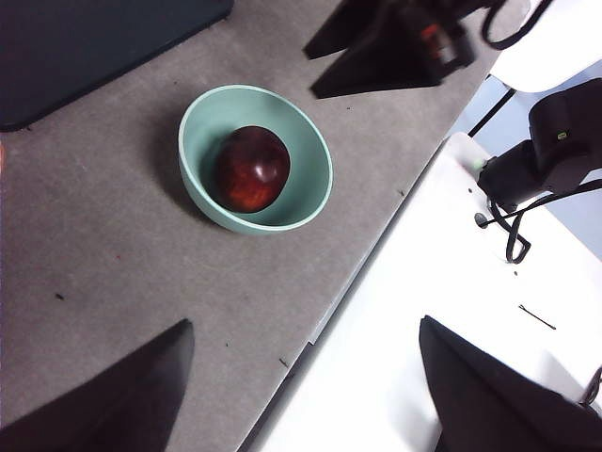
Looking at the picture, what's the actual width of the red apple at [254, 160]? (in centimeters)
About 5.6 centimeters.
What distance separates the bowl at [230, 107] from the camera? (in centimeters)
Around 34.1 centimeters.
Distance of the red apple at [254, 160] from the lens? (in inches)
Estimated at 12.1 inches.
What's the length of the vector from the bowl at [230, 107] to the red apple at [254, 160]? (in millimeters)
About 62 millimeters.
